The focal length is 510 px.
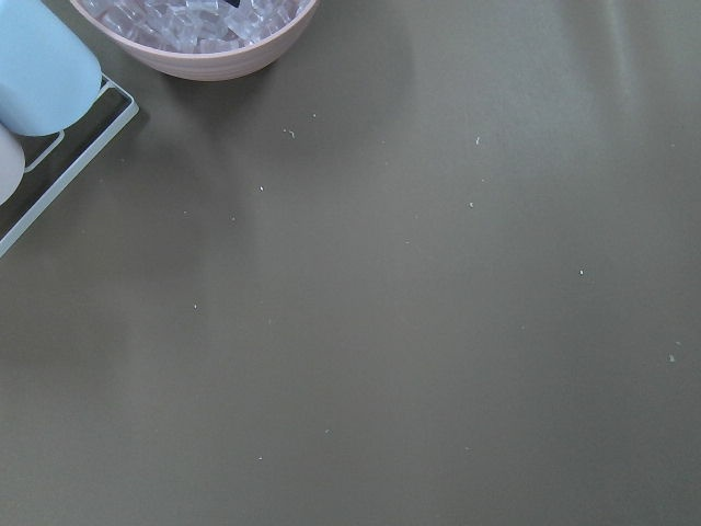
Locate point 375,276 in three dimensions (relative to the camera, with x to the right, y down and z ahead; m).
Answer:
(0.020, 0.009, 0.426)

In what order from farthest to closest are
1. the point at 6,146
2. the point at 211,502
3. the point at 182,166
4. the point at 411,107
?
the point at 411,107, the point at 182,166, the point at 211,502, the point at 6,146

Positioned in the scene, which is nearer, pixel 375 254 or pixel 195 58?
pixel 195 58

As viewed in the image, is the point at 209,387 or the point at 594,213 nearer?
the point at 209,387

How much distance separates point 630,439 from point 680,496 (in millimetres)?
64

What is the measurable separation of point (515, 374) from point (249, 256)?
242 mm

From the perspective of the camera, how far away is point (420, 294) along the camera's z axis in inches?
16.86

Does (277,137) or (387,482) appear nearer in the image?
(387,482)

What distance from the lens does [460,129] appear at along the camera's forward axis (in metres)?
0.456

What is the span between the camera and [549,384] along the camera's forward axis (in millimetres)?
429

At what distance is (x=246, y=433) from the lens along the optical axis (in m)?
0.395

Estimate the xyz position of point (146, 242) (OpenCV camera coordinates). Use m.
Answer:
(-0.164, -0.019, 0.409)

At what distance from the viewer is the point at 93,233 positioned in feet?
1.328

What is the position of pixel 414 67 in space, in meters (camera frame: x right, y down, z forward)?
(0.057, -0.179, 0.460)

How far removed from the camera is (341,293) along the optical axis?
16.57 inches

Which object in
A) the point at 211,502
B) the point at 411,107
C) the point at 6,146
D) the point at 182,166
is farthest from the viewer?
the point at 411,107

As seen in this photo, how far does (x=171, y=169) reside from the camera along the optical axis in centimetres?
42.0

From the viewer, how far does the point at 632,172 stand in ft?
1.540

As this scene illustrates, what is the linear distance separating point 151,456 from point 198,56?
292 millimetres

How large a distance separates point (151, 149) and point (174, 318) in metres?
0.141

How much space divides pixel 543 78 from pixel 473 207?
5.73 inches

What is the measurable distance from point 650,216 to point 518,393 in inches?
8.11

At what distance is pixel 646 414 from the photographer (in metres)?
0.435
